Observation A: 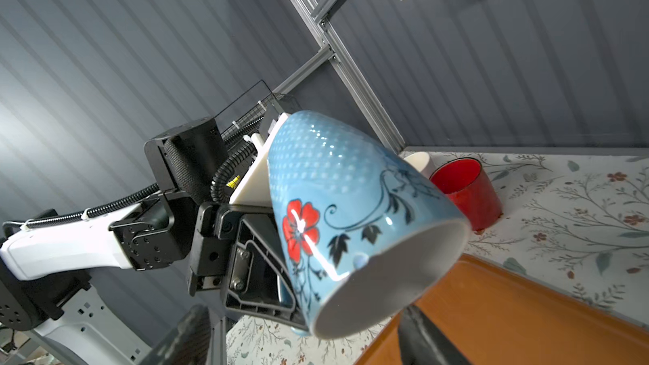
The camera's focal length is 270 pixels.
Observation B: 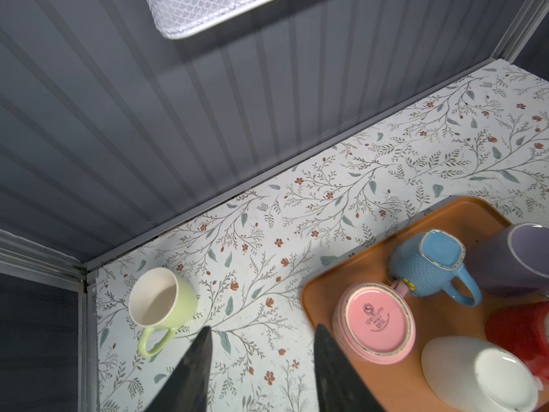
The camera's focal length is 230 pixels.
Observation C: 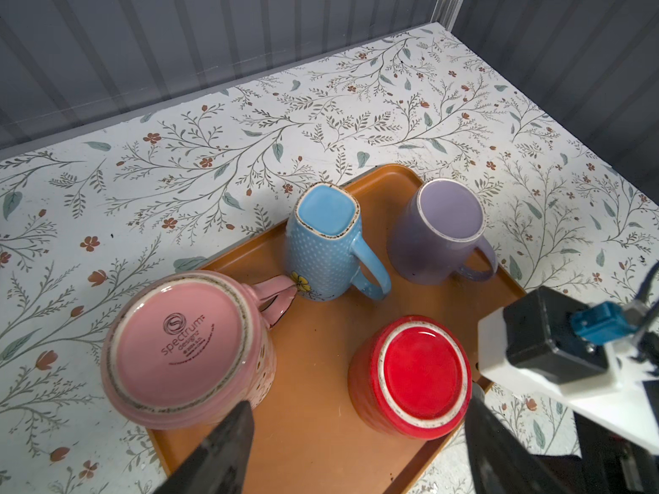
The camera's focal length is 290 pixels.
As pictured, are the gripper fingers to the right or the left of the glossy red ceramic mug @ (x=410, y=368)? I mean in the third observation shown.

Left

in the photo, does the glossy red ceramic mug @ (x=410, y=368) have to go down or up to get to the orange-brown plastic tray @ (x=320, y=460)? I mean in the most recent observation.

Down

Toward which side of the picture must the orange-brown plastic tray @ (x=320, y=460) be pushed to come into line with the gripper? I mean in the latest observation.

Right

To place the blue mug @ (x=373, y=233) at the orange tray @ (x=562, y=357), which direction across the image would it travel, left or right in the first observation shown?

Right

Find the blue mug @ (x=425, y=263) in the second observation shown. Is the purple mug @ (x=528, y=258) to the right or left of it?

Right

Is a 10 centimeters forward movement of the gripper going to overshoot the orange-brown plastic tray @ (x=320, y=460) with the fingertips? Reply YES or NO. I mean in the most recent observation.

YES

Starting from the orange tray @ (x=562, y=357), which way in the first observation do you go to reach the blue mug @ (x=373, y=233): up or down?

Up

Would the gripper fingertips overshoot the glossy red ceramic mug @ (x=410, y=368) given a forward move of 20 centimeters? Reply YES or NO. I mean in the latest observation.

YES

